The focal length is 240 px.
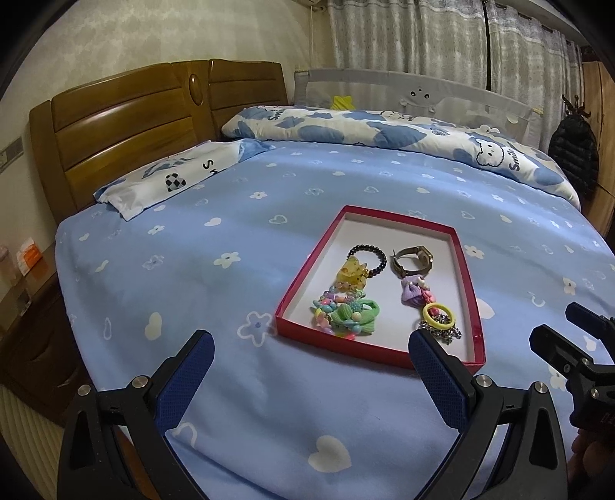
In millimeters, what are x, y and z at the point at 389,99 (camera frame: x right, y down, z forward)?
(555, -1162, 1309)

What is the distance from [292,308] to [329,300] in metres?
0.043

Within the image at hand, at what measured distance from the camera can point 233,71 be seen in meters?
1.047

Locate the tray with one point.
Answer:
(470, 300)

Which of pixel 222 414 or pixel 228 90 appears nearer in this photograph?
pixel 222 414

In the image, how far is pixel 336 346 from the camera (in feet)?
0.693

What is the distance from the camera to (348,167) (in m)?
0.712

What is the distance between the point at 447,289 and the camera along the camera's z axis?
288 mm

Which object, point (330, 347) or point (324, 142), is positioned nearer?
point (330, 347)

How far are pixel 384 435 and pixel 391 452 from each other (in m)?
0.017

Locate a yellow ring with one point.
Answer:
[437, 314]

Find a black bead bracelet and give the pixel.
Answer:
(379, 254)

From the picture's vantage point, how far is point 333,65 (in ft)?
5.830

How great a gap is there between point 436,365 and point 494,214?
1.973 feet

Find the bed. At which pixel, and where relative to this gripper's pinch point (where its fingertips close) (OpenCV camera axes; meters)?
(173,269), offset (-0.218, -0.025, 0.199)

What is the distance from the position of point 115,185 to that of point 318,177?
0.761 meters

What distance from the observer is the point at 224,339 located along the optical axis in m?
0.232

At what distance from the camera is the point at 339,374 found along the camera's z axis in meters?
0.200

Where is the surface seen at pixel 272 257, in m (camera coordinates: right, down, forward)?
(-0.059, -0.010, 0.354)

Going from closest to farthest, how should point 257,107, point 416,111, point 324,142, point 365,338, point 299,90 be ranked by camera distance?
point 365,338, point 324,142, point 257,107, point 416,111, point 299,90

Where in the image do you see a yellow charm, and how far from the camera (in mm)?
[349,275], 280 mm

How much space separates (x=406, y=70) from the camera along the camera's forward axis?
152.3 cm

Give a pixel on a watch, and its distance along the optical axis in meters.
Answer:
[413,260], 0.341 meters
